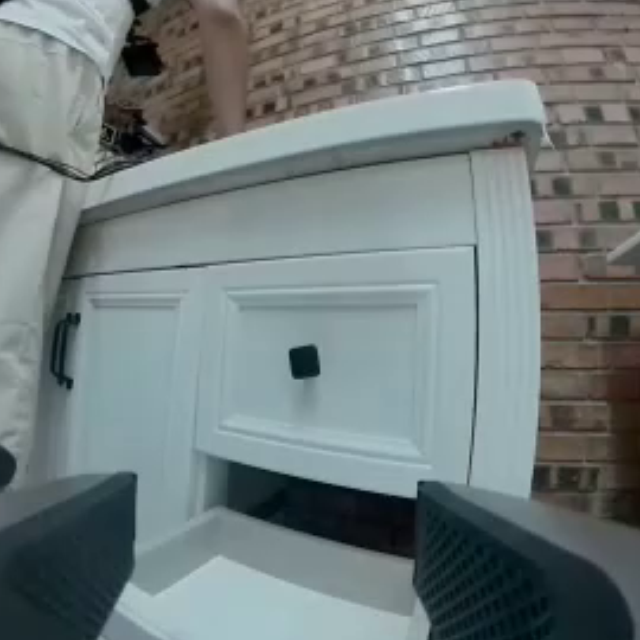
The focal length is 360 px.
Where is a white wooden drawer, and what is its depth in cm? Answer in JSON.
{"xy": [389, 323], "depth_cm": 31.5}
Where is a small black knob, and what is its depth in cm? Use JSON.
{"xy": [304, 356], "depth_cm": 33.5}
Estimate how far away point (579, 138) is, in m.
0.604
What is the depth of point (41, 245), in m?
0.454
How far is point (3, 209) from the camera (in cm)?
42.0
